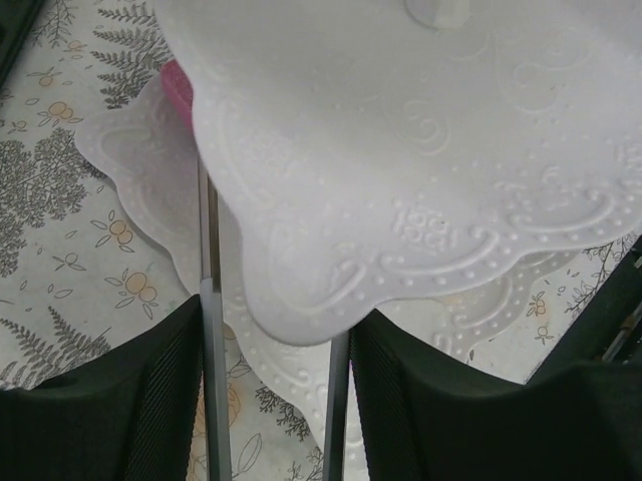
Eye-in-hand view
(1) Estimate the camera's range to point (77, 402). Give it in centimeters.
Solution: About 4.8 cm
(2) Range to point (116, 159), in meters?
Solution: About 0.248 m
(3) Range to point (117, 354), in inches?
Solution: About 3.5 in
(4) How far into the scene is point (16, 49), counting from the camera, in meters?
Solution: About 0.274 m
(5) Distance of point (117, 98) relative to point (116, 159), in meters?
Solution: About 0.057 m
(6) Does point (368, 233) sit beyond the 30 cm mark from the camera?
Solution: No
